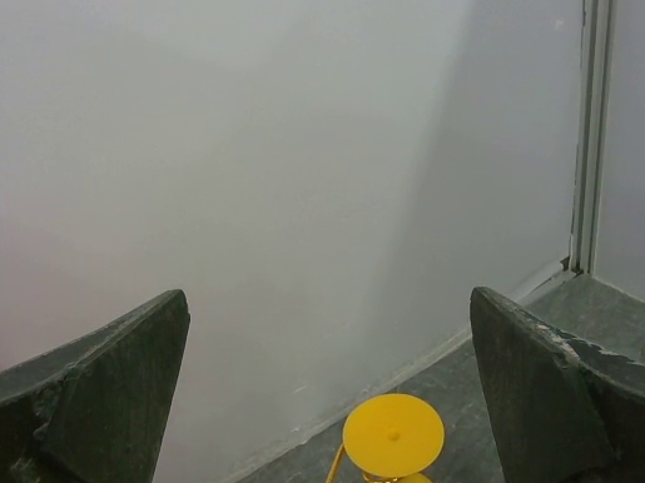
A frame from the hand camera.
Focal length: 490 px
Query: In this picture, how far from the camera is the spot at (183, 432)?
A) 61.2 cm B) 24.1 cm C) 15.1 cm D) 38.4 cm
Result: A
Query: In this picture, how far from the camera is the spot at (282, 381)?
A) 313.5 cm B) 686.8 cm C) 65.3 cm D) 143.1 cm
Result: C
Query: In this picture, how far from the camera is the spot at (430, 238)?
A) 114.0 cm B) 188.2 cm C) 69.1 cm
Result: C
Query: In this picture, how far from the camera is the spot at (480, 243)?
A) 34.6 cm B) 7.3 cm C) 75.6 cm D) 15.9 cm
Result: C
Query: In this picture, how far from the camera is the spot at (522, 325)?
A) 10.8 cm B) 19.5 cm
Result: A
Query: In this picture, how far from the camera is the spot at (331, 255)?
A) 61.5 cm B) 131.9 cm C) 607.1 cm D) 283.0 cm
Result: A
